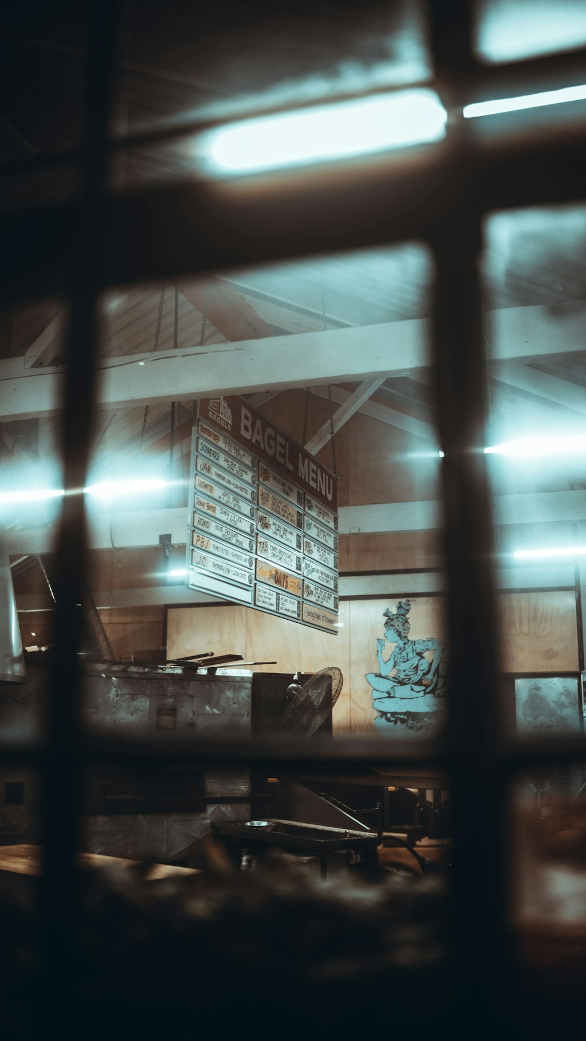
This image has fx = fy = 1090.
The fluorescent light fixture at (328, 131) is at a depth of 479 centimeters.
